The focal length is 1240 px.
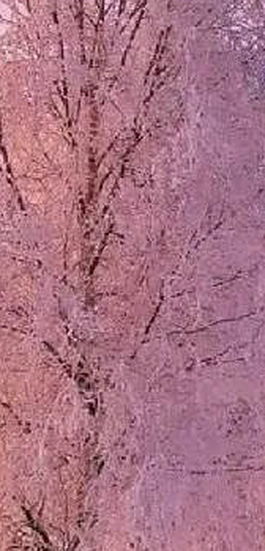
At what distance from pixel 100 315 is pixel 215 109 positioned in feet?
5.90

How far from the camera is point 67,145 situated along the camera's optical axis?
10165 mm

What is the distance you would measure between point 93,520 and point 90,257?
205cm

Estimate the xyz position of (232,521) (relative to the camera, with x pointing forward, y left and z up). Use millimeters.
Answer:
(9934, -792, -1942)

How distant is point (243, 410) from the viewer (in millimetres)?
10219

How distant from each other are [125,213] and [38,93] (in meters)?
1.21

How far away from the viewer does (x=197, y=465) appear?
369 inches

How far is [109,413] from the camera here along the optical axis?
8925 mm

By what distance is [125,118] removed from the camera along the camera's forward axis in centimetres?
997

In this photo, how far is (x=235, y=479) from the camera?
9966mm

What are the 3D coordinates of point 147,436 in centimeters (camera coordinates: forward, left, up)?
(892, -11, -114)

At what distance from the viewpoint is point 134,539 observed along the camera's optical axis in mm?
9134

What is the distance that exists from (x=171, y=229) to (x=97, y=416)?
1.52m

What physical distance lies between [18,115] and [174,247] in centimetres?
179

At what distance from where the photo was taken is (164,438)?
9046mm

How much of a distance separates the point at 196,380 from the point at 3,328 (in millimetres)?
1500

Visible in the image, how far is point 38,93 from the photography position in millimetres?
9930

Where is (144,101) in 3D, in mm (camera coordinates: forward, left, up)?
(9944, -94, 1400)
